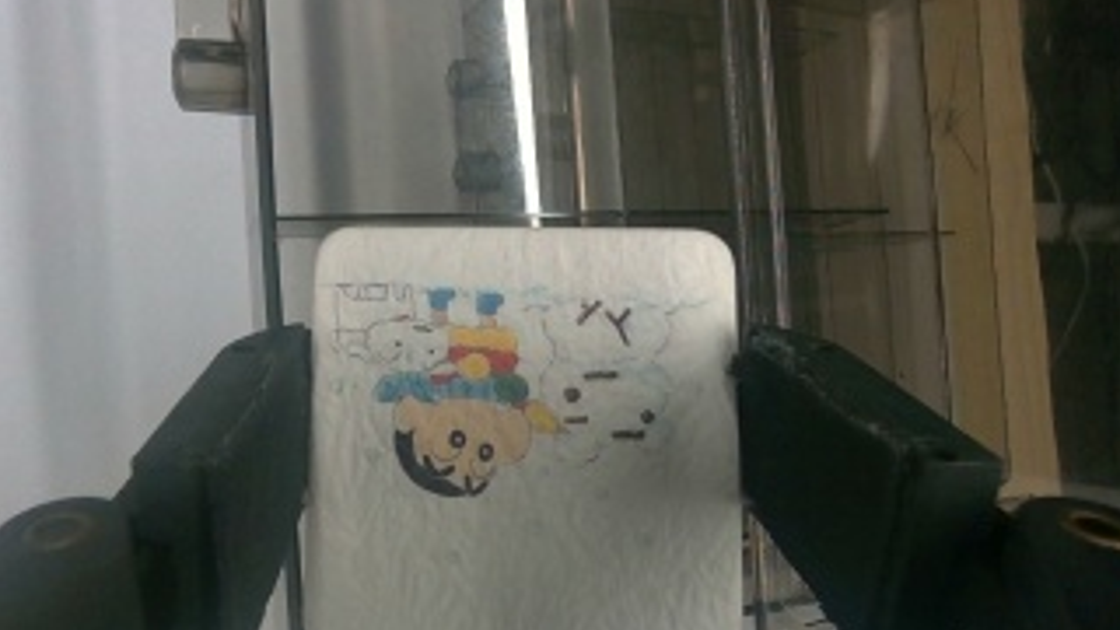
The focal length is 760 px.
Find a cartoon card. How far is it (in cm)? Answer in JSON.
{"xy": [523, 512], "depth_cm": 8.6}
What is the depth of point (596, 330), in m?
0.09
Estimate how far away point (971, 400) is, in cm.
21.3
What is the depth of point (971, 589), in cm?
6.5
